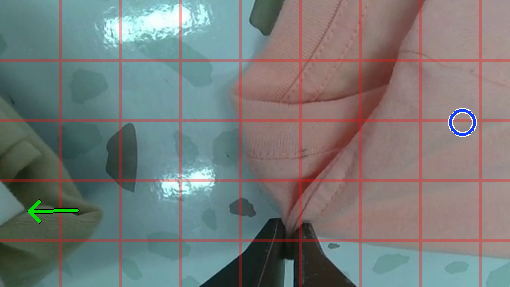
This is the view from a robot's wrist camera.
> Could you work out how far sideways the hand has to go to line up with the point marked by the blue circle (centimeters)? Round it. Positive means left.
-7
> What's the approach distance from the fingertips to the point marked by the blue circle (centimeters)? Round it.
3
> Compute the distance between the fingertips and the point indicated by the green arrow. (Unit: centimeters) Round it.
8
